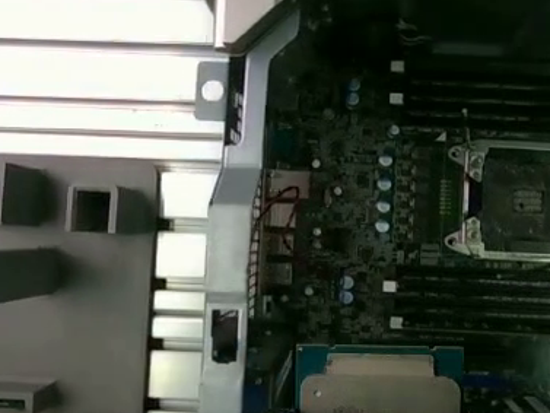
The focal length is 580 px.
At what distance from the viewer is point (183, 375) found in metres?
0.394

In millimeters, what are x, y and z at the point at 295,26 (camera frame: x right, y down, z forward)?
(9, -74, 238)

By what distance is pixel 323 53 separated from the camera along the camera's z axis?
36.9 centimetres

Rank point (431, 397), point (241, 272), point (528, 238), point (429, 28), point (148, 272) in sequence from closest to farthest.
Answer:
point (431, 397), point (241, 272), point (429, 28), point (528, 238), point (148, 272)

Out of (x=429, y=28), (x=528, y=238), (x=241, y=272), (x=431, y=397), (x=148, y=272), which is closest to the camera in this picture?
(x=431, y=397)

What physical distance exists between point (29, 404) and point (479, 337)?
0.281 m

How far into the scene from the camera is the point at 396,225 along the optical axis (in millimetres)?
360

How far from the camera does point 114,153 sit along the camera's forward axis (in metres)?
0.407

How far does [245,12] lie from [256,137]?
0.049 meters

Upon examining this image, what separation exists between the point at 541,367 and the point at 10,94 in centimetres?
39.6

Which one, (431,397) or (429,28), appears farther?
(429,28)

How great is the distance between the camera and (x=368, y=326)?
1.178 ft

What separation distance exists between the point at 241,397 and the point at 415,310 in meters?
0.167

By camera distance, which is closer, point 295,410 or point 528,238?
point 295,410

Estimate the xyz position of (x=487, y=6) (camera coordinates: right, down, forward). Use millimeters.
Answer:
(104, -98, 272)

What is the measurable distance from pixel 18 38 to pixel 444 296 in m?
0.336

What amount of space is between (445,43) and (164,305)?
24.9 cm

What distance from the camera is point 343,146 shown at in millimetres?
367

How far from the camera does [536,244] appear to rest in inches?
13.69

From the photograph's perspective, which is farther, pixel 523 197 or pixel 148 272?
pixel 148 272

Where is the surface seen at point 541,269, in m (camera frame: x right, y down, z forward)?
(0.167, 0.039, 0.346)

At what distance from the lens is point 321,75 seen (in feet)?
1.218

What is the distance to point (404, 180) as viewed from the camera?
1.181ft
